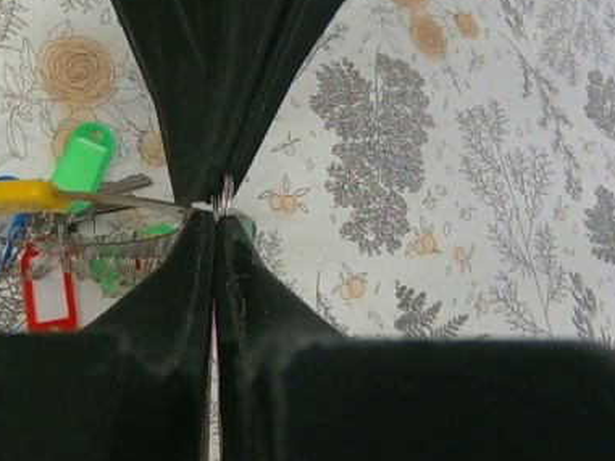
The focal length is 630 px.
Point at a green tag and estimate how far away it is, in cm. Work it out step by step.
Pixel: (89, 152)
Edge pixels: (65, 149), (107, 168)
Size in the image = √((107 - 65)² + (168 - 149)²) = 46 px
Real size ≈ 2.2 cm
Depth = focal length · real size / size in the image = 630 · 2.2 / 46 = 30.1 cm
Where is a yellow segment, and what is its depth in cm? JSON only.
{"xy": [42, 199], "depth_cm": 17.3}
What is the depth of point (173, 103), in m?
0.167
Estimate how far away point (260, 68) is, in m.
0.152
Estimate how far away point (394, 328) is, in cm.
35.5
